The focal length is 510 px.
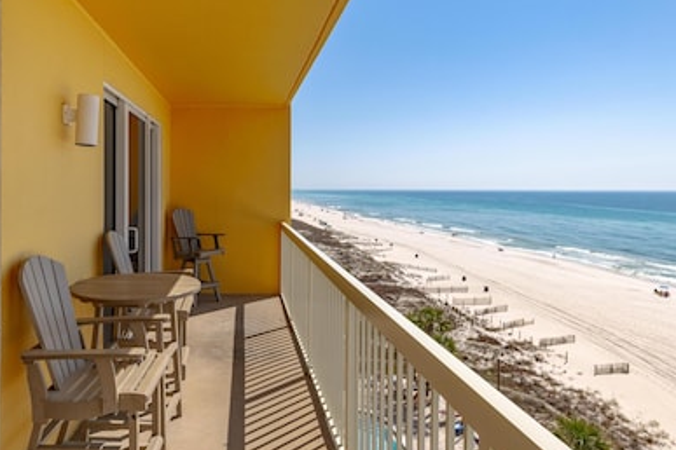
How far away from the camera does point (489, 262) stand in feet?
62.5

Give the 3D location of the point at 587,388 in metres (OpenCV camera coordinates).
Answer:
(3.48, 2.29, 7.70)

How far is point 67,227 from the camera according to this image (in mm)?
2616

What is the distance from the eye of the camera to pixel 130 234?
4.18m

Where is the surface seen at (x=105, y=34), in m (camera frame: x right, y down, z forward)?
(-1.57, -1.29, 3.21)

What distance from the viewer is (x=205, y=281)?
19.8 ft

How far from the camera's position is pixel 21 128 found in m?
1.99

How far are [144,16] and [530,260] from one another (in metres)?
19.3

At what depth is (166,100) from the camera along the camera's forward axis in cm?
572

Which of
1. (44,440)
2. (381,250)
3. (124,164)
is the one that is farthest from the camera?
(381,250)

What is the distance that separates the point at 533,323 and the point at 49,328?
10622 millimetres

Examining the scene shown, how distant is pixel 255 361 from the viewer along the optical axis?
12.4 feet

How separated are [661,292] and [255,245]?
41.6 feet

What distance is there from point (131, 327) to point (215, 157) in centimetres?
384

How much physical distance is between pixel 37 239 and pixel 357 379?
1.58 meters

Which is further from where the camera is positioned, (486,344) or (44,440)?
(486,344)

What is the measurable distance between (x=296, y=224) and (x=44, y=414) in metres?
23.3

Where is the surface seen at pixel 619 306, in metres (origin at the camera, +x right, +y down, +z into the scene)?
(6.75, 1.94, 13.23)

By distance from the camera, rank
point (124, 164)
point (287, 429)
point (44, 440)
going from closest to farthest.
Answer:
1. point (44, 440)
2. point (287, 429)
3. point (124, 164)

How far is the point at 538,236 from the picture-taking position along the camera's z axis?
2839cm

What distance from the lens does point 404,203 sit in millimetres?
52845

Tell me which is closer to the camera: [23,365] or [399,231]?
[23,365]
